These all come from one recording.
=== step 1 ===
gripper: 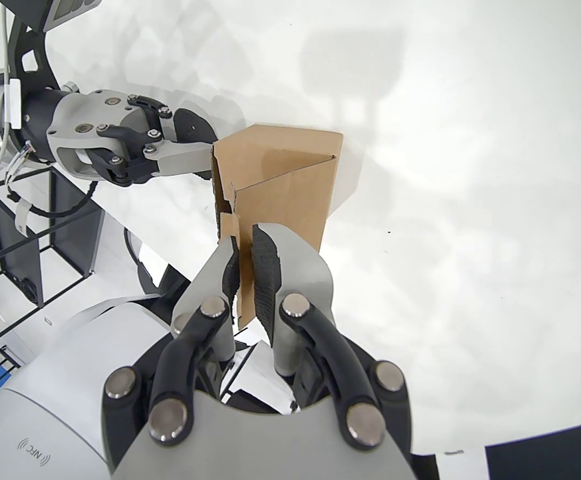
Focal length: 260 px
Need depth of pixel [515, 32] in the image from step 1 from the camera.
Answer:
15.5 centimeters
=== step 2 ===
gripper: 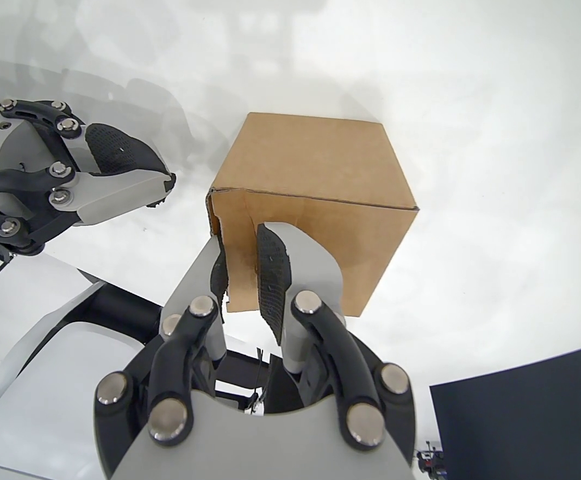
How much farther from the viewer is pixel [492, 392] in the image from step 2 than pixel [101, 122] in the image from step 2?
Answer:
61.8 centimeters
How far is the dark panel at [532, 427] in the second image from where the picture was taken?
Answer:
66.3 centimeters
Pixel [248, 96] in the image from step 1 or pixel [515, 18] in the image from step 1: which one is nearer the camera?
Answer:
pixel [515, 18] in the image from step 1
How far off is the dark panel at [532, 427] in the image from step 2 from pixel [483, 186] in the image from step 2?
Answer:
89.8 centimeters
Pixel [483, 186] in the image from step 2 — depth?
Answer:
17.5 centimeters
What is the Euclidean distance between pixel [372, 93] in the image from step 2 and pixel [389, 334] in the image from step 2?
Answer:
27.6 centimeters
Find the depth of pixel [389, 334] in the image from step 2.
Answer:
32.3 centimeters
